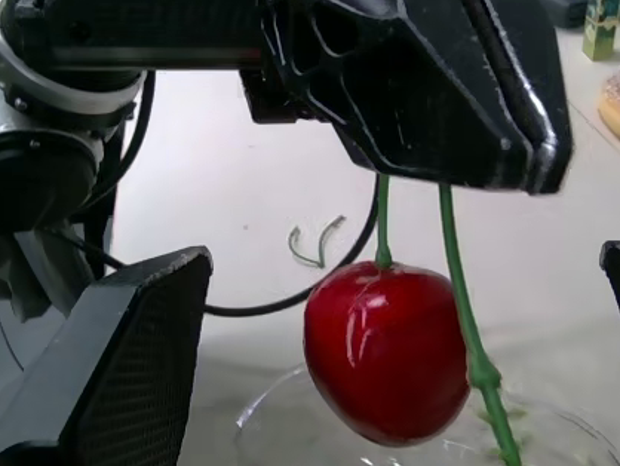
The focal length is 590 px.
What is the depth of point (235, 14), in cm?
11.1
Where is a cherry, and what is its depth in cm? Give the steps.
Location: (386, 349)
Edge pixels: (365, 260), (405, 444)
Span in pixels = √((405 − 365)² + (444 − 260)²) = 188 px
Physical span ≈ 3.1 cm
Distance from the camera = focal length × physical span / span in pixels = 590 × 3.1 / 188 = 9.7 cm
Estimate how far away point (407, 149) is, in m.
0.069
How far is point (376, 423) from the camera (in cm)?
9.2
